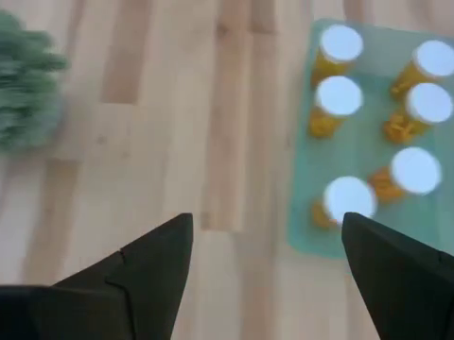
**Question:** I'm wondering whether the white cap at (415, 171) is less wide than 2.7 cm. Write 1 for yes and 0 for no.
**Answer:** 0

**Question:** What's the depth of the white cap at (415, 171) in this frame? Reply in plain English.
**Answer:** The white cap at (415, 171) is at a depth of 291 mm.

